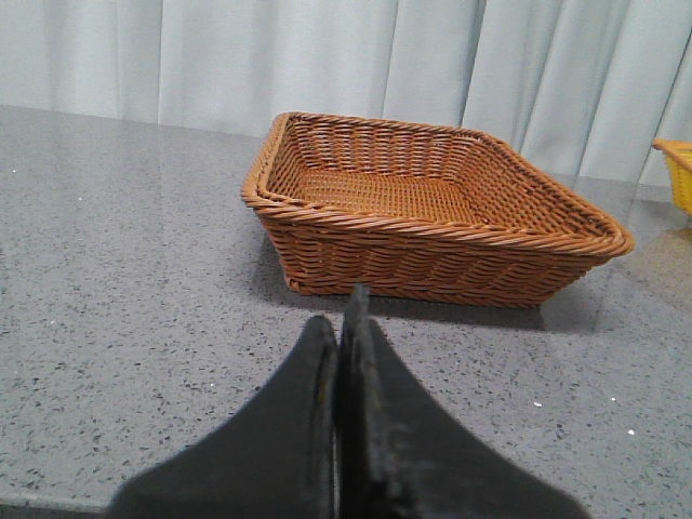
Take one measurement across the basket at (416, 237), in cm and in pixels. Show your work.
Real size ≈ 23.6 cm
Edge pixels: (243, 198), (626, 230)
Apparent size = √((626 − 243)² + (230 − 198)²) = 384 px
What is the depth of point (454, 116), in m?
0.765
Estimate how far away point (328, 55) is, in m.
0.732
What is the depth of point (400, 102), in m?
0.753
